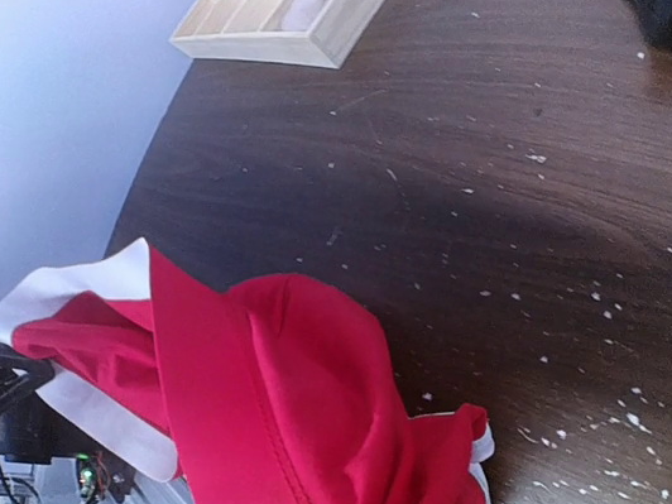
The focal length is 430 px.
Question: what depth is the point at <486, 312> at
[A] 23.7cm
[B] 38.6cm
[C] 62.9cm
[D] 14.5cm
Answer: [A] 23.7cm

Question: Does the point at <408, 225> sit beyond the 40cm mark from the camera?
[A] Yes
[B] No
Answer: [B] No

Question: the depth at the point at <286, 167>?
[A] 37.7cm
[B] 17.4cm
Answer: [A] 37.7cm

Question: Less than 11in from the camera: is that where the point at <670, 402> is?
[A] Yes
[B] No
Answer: [A] Yes

